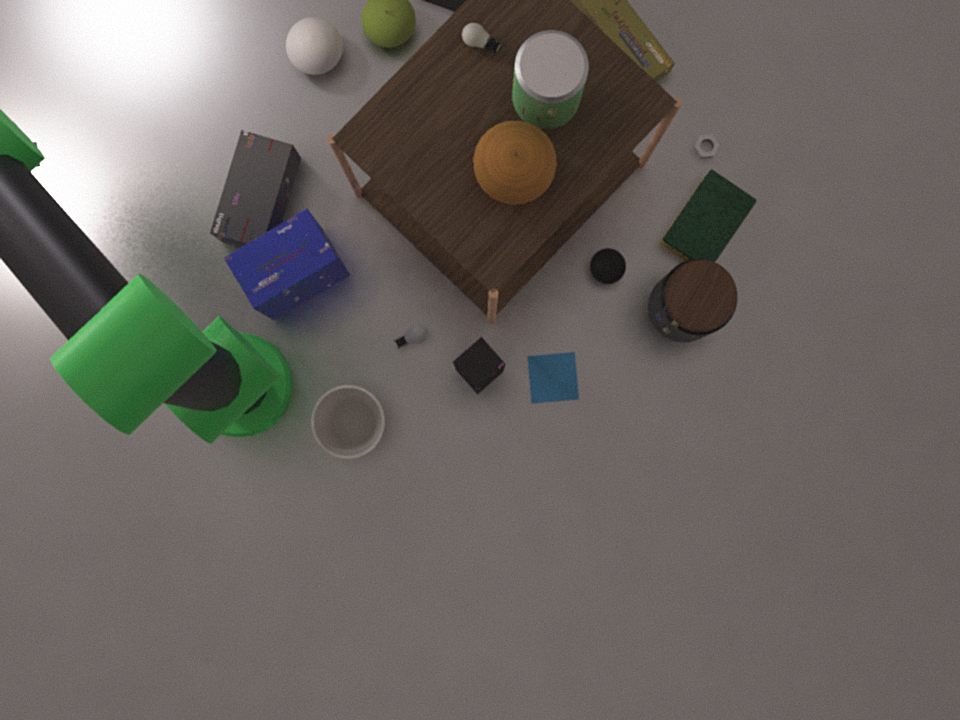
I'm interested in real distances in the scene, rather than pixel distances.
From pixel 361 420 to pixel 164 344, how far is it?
558mm

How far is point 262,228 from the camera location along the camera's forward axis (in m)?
1.676

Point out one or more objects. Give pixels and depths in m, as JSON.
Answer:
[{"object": "tile", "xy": [553, 377], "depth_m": 1.740}, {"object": "nut", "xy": [711, 142], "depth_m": 1.754}]

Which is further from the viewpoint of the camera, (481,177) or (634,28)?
(634,28)

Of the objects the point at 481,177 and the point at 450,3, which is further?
the point at 450,3

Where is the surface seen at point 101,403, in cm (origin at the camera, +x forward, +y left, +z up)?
(119.8, 30.9, -3.6)

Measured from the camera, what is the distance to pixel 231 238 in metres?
1.675

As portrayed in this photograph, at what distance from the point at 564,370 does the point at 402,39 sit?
43.5 centimetres

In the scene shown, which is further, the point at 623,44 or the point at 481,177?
the point at 623,44

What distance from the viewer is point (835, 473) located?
5.706ft

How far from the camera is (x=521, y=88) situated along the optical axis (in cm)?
132.0

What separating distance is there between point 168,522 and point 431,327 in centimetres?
38.8

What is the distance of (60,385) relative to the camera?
174.6 centimetres

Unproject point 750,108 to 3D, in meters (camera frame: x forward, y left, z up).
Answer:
(1.763, -0.325, 0.302)

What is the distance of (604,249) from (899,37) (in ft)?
1.459

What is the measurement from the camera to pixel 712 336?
174.8 cm

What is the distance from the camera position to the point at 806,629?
173.0cm

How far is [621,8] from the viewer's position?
1.729 m
